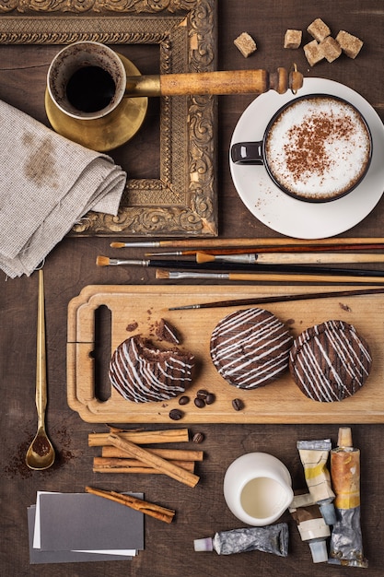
How much distance separates the camera from the brass turkish coffee pot? No need to be exact.
about 76 cm
how far is the cinnamon stick seen at (158,452) from the dark gray paper card seen at (87,524) in real life
No need to be exact.
about 9 cm
Are the camera and the cinnamon stick seen at (158,452) more than 60 cm apart? Answer yes or no.
yes
Estimate how far from the lens the dark gray paper card seen at (87,524) is. No need to be exact.
about 83 cm
The paint tube seen at (345,504) — depth? No need to be exact.
about 80 cm
Estimate how far from the lens point (160,259) is. No need to be exact.
about 82 cm
Along the viewing direction, how far away is the brass spoon? No need to be exact.
about 82 cm
Camera-to-white coffee cup seen at (312,147) range? No need to be exact.
about 76 cm
